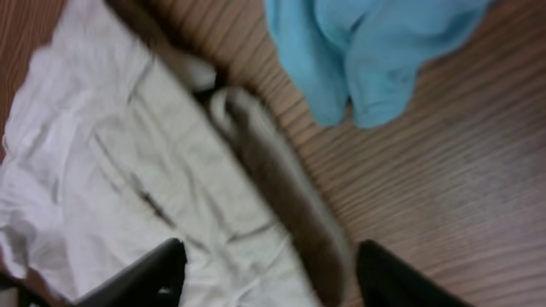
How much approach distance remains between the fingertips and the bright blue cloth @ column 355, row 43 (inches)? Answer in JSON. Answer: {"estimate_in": 3.0}
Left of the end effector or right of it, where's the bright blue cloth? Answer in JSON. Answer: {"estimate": "right"}
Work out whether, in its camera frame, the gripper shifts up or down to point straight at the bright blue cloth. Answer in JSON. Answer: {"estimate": "up"}
